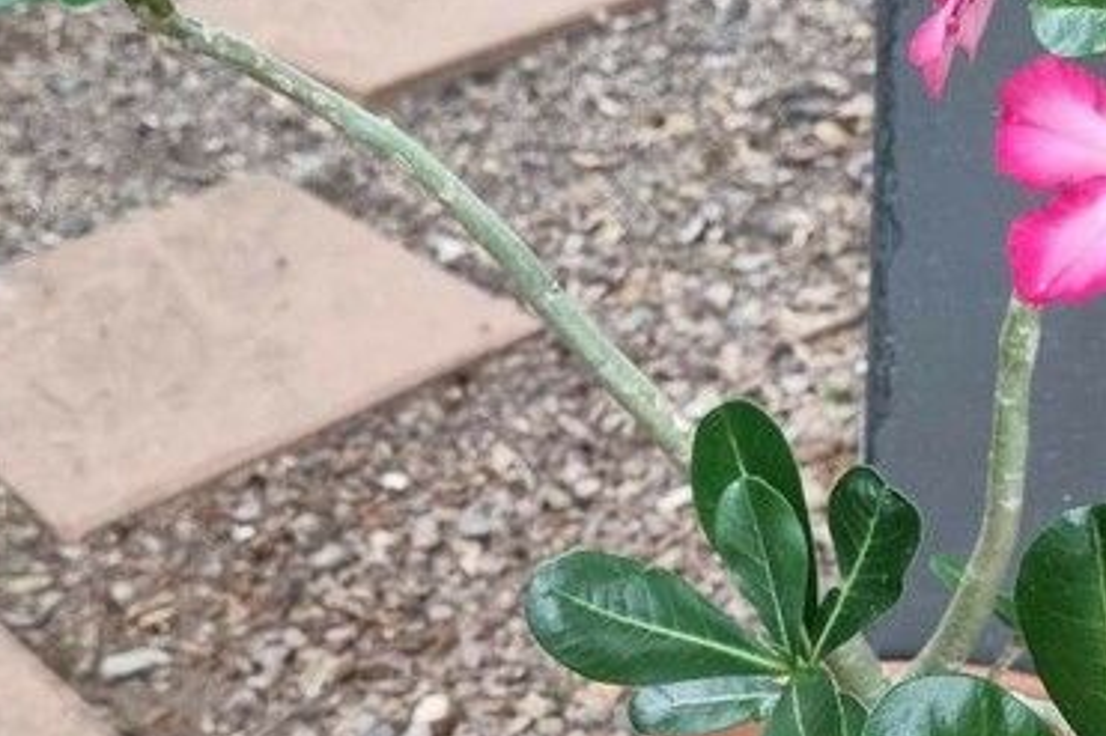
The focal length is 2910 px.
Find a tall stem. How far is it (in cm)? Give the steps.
Pixel: (994, 499)
Endpoints: (955, 665), (1032, 308)
Span in pixels = √((1032 - 955)² + (665 - 308)²) = 365 px
Actual span ≈ 11.3 cm
Distance from the camera = focal length × actual span / span in pixels = 2910 × 11.3 / 365 = 90.1 cm
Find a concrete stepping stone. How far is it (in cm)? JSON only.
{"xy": [177, 344], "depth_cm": 173.9}
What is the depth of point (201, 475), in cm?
162.6
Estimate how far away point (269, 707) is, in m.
1.483
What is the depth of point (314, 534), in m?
1.600
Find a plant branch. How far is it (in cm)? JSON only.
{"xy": [457, 210], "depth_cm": 86.4}
